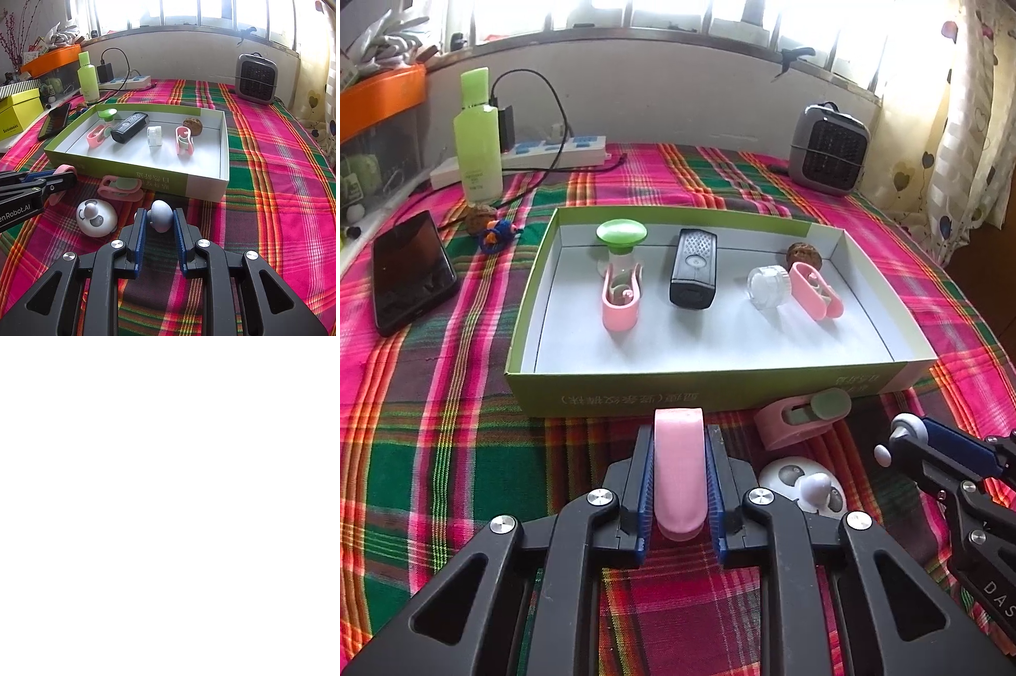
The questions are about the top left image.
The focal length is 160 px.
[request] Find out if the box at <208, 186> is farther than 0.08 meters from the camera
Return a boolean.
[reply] true
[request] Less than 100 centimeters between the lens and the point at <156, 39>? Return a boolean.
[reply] true
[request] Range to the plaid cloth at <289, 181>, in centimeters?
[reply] 17.5
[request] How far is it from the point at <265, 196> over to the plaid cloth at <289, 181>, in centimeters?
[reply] 5.6
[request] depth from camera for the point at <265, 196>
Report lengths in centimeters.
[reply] 16.1
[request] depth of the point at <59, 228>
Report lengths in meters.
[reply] 0.136
